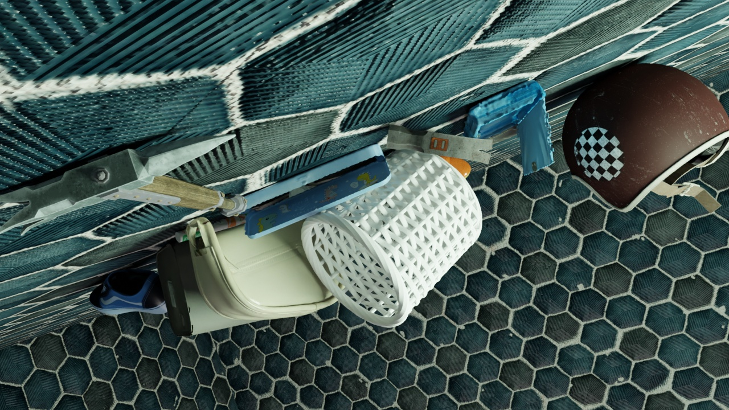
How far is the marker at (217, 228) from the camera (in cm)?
79.9
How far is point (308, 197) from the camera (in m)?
0.65
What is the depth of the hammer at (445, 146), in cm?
68.9
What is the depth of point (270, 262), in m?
0.72
